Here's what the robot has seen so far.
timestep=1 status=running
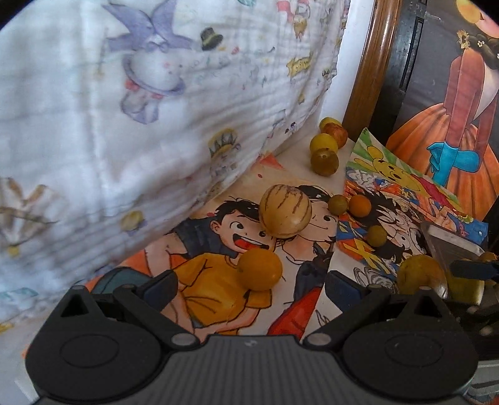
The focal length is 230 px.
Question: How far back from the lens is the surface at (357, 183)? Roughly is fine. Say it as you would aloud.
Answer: thirty-eight centimetres

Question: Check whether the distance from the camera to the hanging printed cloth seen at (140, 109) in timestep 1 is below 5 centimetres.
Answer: no

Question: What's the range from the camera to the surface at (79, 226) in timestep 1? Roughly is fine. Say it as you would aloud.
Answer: eight centimetres

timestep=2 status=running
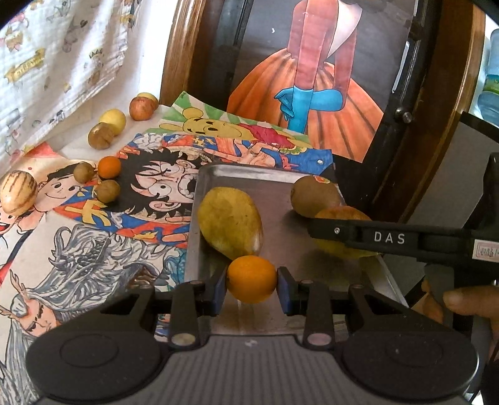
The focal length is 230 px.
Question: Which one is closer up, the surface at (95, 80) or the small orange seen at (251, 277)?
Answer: the small orange seen at (251, 277)

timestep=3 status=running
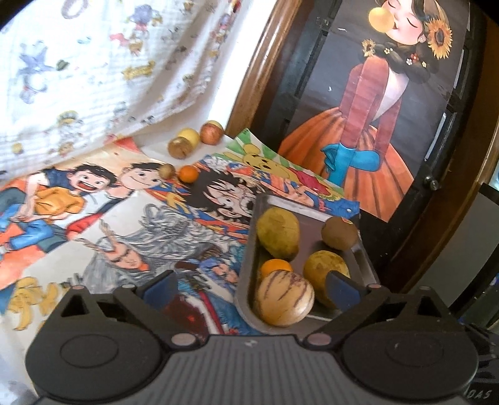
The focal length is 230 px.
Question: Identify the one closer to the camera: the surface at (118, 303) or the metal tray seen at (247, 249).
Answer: the surface at (118, 303)

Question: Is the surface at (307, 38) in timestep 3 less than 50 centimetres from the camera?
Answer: no

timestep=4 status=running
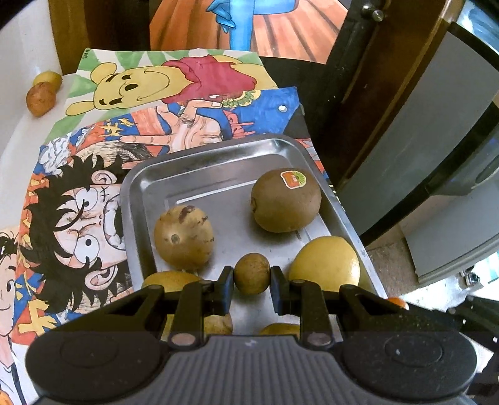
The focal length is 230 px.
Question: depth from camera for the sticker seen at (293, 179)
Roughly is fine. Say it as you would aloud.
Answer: eighteen centimetres

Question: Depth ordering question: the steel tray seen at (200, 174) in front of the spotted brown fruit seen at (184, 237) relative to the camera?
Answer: no

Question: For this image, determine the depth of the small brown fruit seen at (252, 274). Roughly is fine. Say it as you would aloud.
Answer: fifteen centimetres

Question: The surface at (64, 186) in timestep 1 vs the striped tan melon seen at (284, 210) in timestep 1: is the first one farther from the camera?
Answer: no

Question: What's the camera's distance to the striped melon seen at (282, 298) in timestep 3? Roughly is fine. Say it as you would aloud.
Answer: eighteen centimetres

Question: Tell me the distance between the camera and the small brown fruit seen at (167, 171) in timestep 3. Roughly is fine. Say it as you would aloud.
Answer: thirty-five centimetres

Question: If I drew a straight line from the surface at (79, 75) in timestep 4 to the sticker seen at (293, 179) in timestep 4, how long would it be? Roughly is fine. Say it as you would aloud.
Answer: forty-four centimetres

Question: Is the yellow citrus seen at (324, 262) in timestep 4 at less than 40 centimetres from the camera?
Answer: yes

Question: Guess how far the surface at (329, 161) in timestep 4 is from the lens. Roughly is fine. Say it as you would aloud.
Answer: one hundred one centimetres

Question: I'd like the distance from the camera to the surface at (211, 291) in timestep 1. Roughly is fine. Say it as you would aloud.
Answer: seventeen centimetres

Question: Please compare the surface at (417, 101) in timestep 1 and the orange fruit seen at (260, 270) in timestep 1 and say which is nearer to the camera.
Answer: the orange fruit seen at (260, 270) in timestep 1

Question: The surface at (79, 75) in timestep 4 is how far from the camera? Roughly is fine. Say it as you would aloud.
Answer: twenty-eight centimetres

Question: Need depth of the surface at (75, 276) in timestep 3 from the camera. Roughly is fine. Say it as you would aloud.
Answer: fifteen centimetres

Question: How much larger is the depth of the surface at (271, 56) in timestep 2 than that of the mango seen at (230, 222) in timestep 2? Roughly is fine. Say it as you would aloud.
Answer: forty-six centimetres

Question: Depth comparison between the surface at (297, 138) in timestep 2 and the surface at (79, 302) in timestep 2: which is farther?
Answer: the surface at (297, 138) in timestep 2

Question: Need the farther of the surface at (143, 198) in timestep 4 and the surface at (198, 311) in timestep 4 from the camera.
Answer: the surface at (143, 198) in timestep 4

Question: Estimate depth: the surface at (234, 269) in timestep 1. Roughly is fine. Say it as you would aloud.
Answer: nineteen centimetres

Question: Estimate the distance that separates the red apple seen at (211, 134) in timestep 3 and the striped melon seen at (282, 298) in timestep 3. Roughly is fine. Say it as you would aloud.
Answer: fifty-three centimetres

